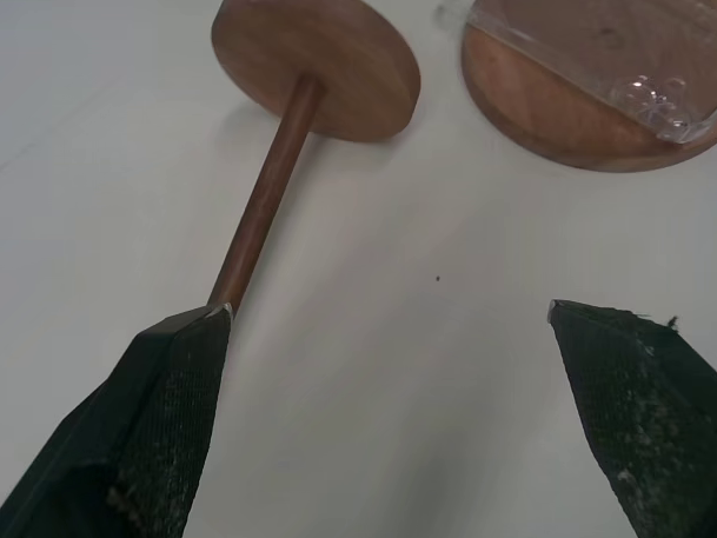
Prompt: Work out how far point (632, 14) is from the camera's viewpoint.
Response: Maybe 23.7 cm.

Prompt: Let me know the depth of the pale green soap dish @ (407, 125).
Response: I can't tell, because I don't see any pale green soap dish.

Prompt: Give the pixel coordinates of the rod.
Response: (264, 203)

